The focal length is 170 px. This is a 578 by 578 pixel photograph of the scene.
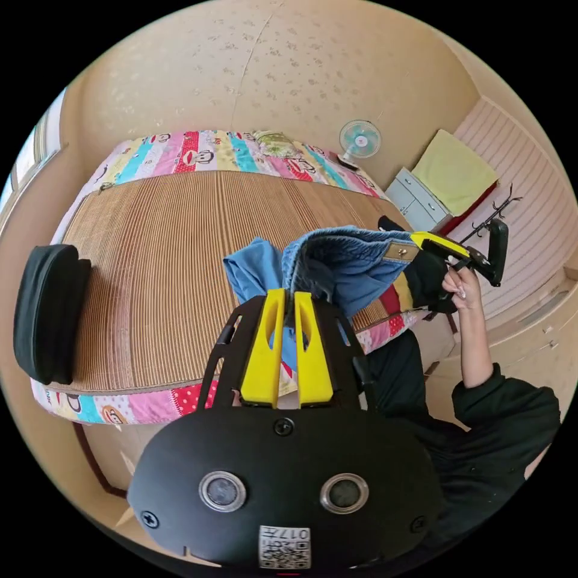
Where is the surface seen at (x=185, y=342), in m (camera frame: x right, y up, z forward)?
(-0.248, -0.110, 0.341)

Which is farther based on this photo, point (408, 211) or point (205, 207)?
point (408, 211)

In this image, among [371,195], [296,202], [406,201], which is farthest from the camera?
[406,201]

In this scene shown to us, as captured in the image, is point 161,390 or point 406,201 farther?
point 406,201

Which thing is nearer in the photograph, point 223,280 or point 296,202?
point 223,280

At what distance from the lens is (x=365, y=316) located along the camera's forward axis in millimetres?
554

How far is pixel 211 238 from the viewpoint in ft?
1.591

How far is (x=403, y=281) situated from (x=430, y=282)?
0.107 meters

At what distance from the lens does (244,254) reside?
436 millimetres

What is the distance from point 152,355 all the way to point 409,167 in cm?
296.0

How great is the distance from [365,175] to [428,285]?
4.493ft

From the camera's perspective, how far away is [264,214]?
2.015 ft

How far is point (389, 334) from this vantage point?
569 mm

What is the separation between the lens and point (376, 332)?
1.771ft

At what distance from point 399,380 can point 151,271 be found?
0.896 metres

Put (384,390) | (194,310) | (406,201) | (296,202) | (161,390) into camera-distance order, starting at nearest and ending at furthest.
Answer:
(161,390)
(194,310)
(384,390)
(296,202)
(406,201)

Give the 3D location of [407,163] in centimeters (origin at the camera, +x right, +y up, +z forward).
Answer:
(151.1, 173.5, 152.3)

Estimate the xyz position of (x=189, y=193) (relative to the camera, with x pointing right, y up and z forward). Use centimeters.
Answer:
(-41.7, 41.0, 54.0)

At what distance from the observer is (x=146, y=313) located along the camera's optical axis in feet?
1.084

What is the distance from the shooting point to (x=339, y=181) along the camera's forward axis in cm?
102.6

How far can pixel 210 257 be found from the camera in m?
0.455

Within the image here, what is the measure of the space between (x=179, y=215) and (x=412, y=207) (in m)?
2.367

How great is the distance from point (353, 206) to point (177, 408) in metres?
1.173
